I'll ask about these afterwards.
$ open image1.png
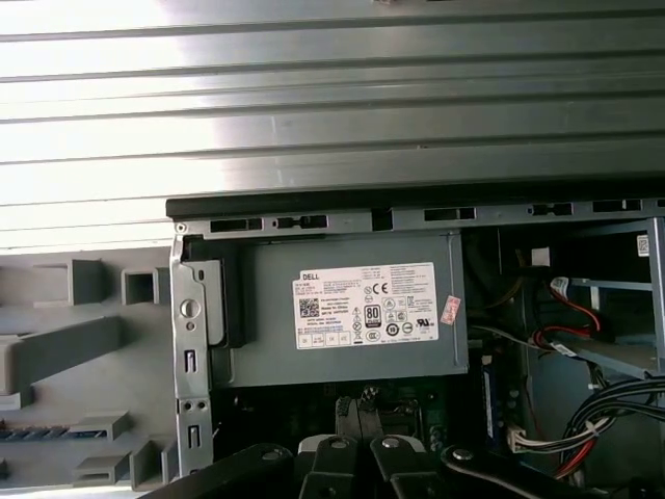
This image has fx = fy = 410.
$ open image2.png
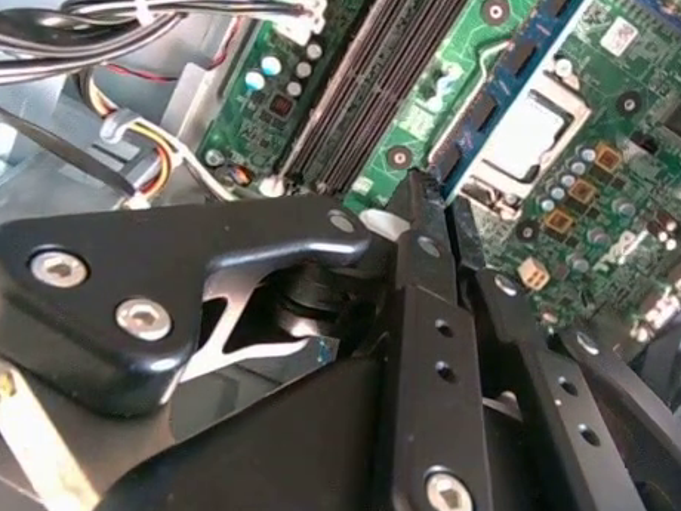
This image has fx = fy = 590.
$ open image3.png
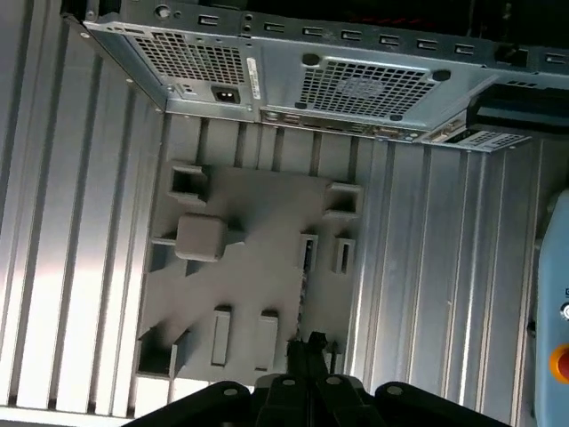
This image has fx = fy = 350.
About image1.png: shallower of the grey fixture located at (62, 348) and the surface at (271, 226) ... the surface at (271, 226)
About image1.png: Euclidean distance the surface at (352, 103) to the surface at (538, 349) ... 28.4 centimetres
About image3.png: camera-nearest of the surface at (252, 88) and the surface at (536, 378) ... the surface at (252, 88)
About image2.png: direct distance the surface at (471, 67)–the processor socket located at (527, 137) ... 4.0 centimetres
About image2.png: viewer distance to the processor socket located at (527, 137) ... 25.6 centimetres
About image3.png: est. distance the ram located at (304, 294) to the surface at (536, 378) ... 23.9 centimetres
